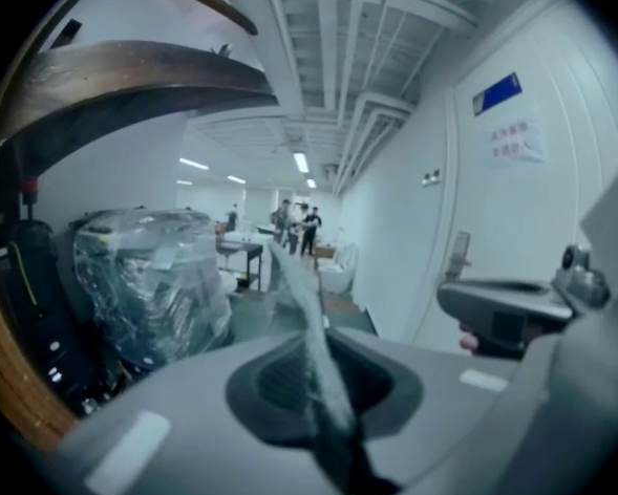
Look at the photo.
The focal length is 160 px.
Query: farther from camera: the spot at column 318, row 130 or the spot at column 231, row 291?
Result: The spot at column 318, row 130
Query: What is the depth value of the spot at column 213, row 186?
Result: 4.14 metres
Query: Judging by depth only, is the spot at column 369, row 242 nearer to the viewer than the spot at column 411, row 219?
Result: No
